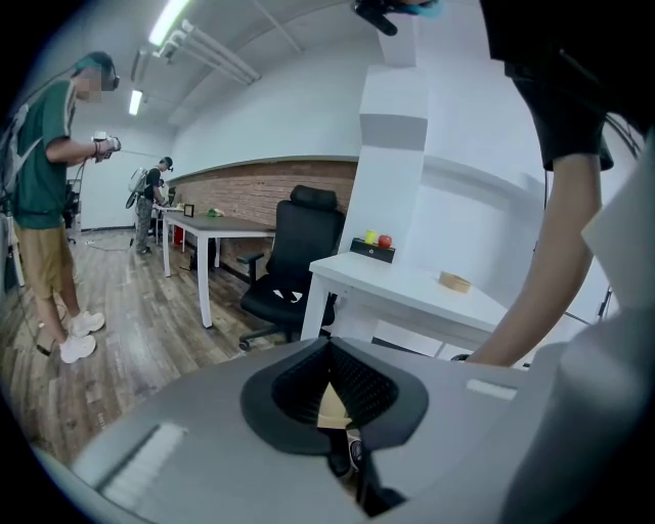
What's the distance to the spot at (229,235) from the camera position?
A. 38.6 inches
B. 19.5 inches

A

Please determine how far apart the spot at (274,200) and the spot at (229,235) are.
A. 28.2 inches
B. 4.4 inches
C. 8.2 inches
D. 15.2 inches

A

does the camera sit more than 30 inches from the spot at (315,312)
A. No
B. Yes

A

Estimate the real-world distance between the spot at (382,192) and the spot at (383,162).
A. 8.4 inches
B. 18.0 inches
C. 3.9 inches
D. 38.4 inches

A

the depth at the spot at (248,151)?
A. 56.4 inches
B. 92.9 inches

A

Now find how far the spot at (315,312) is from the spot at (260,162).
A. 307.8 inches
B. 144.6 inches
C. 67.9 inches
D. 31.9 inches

C

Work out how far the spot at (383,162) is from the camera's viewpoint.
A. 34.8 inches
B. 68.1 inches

A

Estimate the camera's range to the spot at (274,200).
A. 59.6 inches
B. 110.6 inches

A

